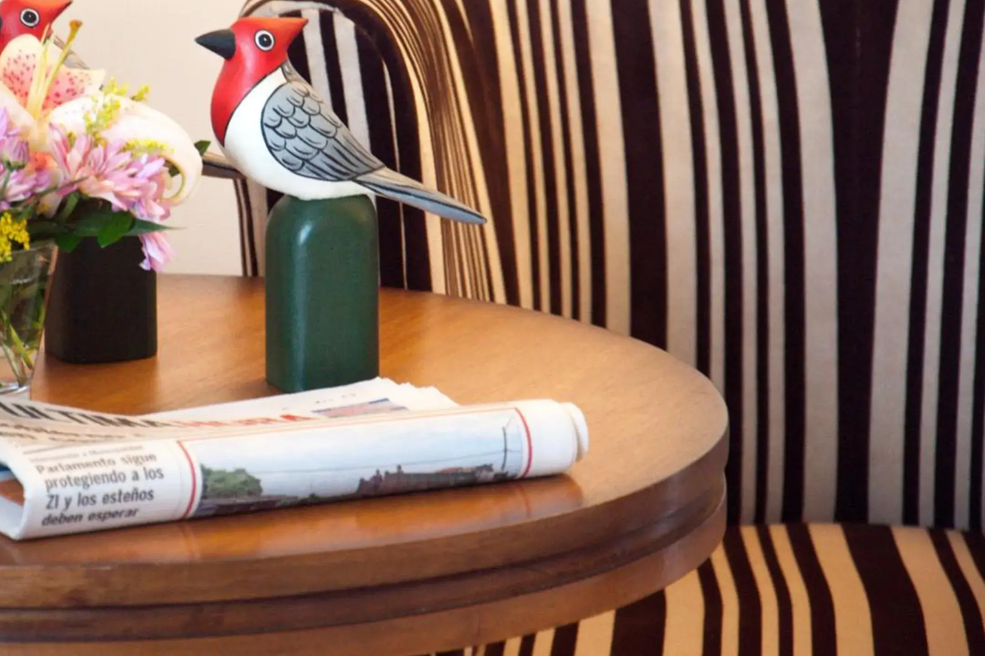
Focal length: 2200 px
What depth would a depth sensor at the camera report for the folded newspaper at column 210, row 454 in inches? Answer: 32.8
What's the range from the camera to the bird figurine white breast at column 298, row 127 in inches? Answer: 39.1
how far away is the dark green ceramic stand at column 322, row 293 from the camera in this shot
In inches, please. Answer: 39.3
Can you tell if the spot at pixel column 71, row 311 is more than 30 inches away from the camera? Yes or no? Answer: Yes
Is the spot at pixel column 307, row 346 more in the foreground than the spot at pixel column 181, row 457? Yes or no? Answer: No
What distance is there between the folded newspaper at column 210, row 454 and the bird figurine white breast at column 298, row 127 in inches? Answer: 8.2
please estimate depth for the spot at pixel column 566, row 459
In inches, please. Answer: 34.4
